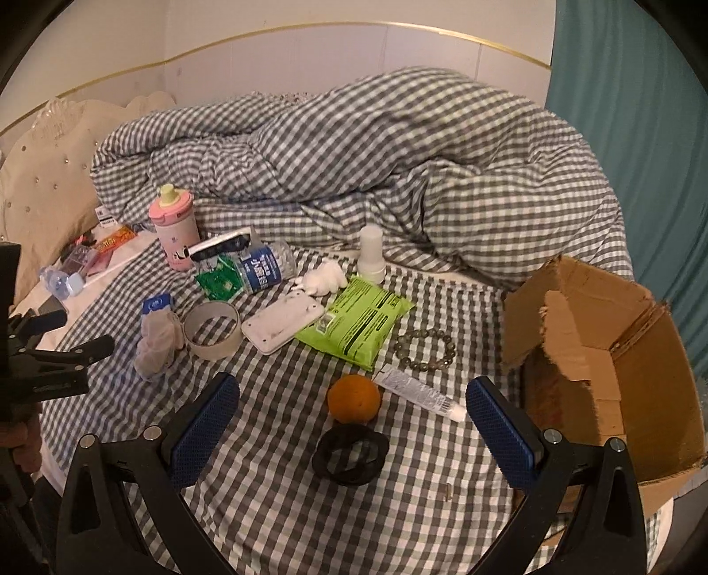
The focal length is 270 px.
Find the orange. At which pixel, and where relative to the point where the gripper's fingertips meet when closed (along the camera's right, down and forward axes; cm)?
(354,398), offset (0.0, 6.7, 13.6)

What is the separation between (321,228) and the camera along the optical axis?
0.48 metres

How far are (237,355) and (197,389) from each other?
71 millimetres

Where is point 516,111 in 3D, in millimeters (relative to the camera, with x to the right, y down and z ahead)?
(261, -298, 306)

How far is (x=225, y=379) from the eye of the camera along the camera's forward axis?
0.312 ft

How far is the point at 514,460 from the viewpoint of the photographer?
0.06m

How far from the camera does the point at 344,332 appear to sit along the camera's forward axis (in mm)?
328

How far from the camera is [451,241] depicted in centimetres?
40.3

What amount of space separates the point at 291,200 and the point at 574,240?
506 mm

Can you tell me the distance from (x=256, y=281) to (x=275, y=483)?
10.83 inches

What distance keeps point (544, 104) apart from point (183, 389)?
1.50 m

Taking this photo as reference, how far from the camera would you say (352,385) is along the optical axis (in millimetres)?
273

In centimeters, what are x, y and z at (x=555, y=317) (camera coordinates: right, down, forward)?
(18.6, 1.9, 20.2)

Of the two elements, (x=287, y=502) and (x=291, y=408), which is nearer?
(x=287, y=502)

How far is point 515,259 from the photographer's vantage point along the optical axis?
0.36 metres

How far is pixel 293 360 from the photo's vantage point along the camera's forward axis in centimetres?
33.0

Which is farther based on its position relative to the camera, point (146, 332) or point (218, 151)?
point (218, 151)

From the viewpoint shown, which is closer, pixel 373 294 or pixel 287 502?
pixel 287 502
